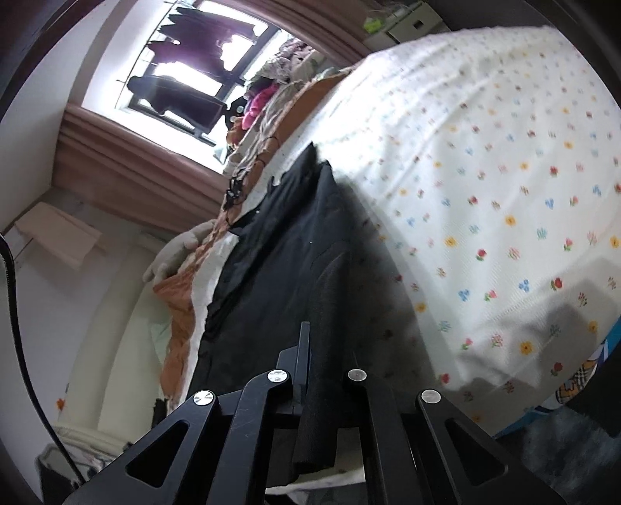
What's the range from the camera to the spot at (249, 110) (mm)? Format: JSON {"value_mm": 1569}
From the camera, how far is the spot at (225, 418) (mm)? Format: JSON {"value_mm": 65}
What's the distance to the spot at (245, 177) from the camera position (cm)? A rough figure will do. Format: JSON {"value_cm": 90}
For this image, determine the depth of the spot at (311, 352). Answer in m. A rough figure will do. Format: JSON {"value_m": 0.10}
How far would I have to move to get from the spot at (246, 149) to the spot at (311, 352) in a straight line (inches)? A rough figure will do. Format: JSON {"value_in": 71}
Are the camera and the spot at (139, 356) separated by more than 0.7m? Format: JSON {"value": true}
